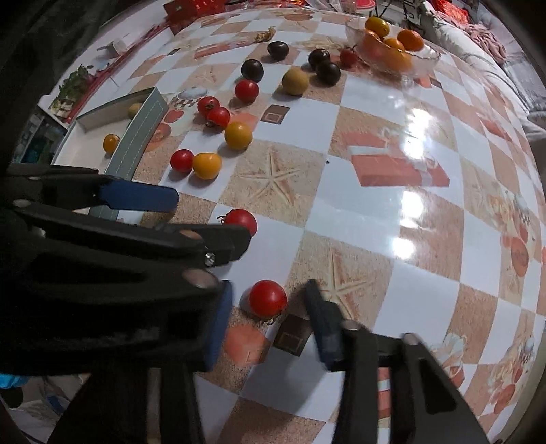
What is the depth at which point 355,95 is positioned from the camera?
0.532 ft

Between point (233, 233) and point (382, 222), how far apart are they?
0.100 metres

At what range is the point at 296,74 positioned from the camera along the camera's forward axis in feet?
0.491

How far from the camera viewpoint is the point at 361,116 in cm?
15.4

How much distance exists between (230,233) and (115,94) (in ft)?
1.300

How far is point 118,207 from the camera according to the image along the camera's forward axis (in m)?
0.105

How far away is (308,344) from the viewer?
11.8 centimetres

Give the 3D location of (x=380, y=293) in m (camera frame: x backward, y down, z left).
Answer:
(-0.118, 0.039, -0.073)

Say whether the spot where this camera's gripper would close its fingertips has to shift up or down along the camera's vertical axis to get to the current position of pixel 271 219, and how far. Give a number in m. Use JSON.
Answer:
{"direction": "up", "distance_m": 0.046}

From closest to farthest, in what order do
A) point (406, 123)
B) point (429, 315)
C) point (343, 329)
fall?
point (343, 329), point (429, 315), point (406, 123)

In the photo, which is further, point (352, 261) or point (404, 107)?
point (404, 107)

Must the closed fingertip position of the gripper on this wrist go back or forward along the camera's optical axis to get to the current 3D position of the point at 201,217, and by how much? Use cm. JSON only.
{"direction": "forward", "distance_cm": 2.1}

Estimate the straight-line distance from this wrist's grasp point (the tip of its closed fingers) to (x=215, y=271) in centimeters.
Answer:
3.9

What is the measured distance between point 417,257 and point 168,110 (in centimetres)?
28.2

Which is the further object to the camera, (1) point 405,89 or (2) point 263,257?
(1) point 405,89

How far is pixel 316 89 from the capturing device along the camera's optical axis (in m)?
0.170

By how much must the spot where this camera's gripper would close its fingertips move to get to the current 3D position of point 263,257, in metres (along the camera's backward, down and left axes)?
(-0.006, -0.021, 0.004)

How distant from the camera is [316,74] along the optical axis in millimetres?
167

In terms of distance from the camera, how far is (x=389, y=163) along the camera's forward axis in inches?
5.49

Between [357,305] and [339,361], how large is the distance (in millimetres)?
60

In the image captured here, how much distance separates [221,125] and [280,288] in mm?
142

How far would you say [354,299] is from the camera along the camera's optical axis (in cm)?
12.1

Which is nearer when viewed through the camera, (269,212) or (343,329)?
(343,329)

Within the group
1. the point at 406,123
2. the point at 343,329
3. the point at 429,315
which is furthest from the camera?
the point at 406,123

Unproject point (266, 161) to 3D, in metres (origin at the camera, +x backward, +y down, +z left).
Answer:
(-0.154, -0.055, 0.002)

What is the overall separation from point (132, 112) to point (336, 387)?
322 millimetres

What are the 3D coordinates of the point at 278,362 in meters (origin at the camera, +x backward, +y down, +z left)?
(-0.117, 0.083, -0.007)
